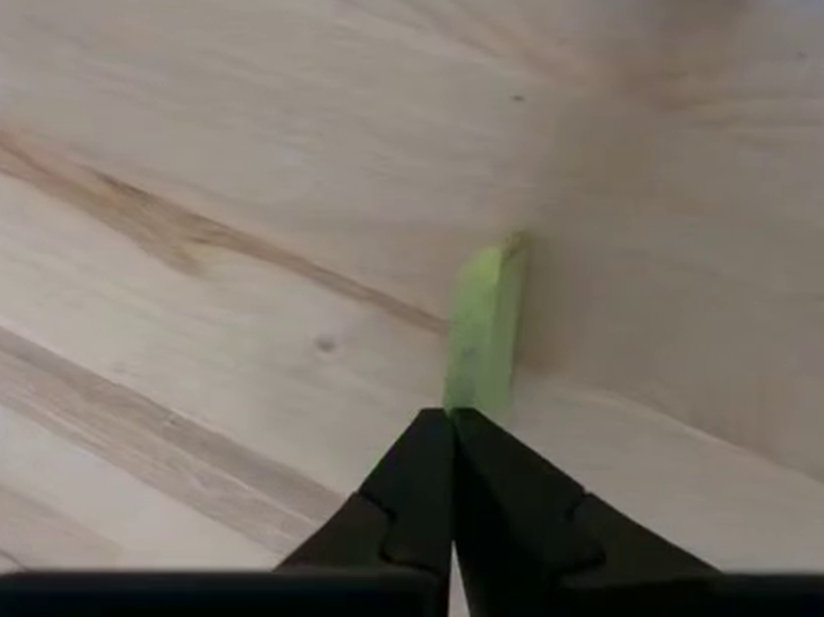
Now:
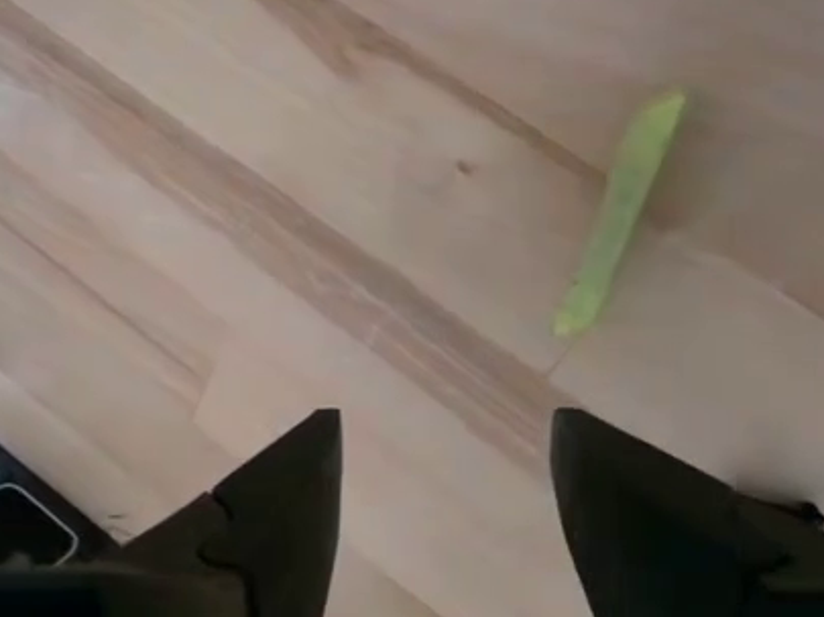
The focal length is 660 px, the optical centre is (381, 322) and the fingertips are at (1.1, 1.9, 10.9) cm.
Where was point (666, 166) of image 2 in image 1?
[527, 307]
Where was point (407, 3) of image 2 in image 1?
[231, 190]
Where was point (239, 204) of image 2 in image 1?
[105, 418]
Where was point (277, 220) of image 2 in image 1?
[148, 428]
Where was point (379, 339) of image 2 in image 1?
[280, 539]
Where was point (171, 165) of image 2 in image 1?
[33, 389]
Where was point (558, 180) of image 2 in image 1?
[416, 340]
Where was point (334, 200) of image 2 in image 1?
[202, 399]
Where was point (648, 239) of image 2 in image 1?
[528, 385]
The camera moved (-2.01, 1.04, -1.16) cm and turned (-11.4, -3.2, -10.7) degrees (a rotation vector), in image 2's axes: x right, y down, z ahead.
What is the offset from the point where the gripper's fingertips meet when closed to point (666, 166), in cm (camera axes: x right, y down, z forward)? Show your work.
Same point in image 1: (527, 307)
Lens distortion: small
With the camera's turn undone = (527, 307) rotated by (11.4, 3.2, 10.7) degrees = (582, 205)
Shift in x = 582 - 666 = -84 px
Pixels from centre = 582 - 381 = 201 px
Depth = (focal length * move right - pixels from centre * move ahead) / shift = (660 * (-2.01) - 201 * (-1.16)) / (-84) = (-1326.6 - (-233.16)) / (-84) = -1093.44 / (-84) = 13.0 cm
Right of the camera = (x - centre x) * depth / focal length = (666 - 381) * 13.0 / 660 = 5.6 cm
Down from the camera = (y - centre y) * depth / focal length = (166 - 322) * 13.0 / 660 = -3.1 cm
Offset = (right, down, depth) - fingertips = (5.6, -3.1, 13.0) - (1.1, 1.9, 10.9) = (4.5, -5.0, 2.1) cm
Between the fingers? no
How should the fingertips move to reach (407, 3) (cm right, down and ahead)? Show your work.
Same point in image 1: (231, 190)
Lens distortion: small
With the camera's turn undone = (231, 190) rotated by (11.4, 3.2, 10.7) degrees = (302, 24)
Shift in x = 302 - 407 = -105 px
Pixels from centre = 302 - 381 = -79 px
Depth = (focal length * move right - pixels from centre * move ahead) / shift = (660 * (-2.01) - (-79) * (-1.16)) / (-105) = (-1326.6 - 91.64) / (-105) = -1418.24 / (-105) = 13.5 cm
Right of the camera = (x - centre x) * depth / focal length = (407 - 381) * 13.5 / 660 = 0.5 cm
Down from the camera = (y - centre y) * depth / focal length = (3 - 322) * 13.5 / 660 = -6.5 cm
Offset = (right, down, depth) - fingertips = (0.5, -6.5, 13.5) - (1.1, 1.9, 10.9) = (-0.6, -8.4, 2.6) cm
Between the fingers? no
